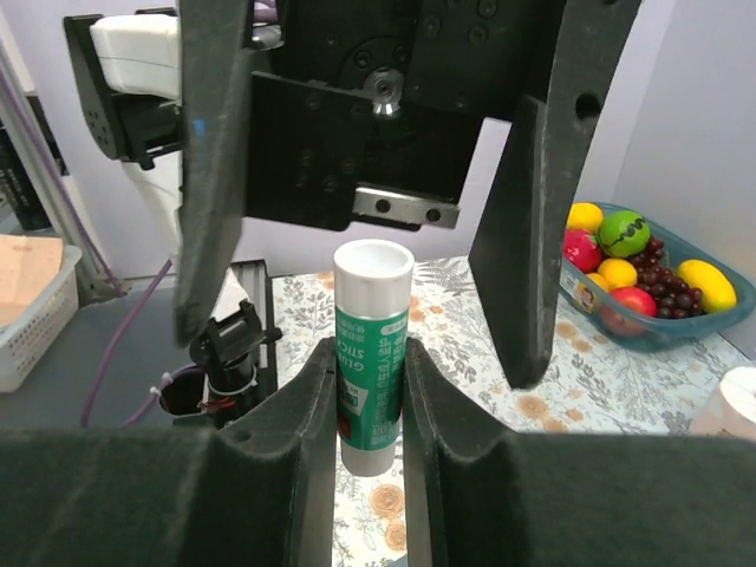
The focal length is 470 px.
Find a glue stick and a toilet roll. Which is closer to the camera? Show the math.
Glue stick: pixel (373, 268), depth ~ 10.9 cm
Toilet roll: pixel (728, 414), depth ~ 49.7 cm
Comparison: 10.9 < 49.7
Closer: glue stick
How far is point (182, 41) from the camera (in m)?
0.115
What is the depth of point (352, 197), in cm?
16.6
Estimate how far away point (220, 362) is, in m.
0.563
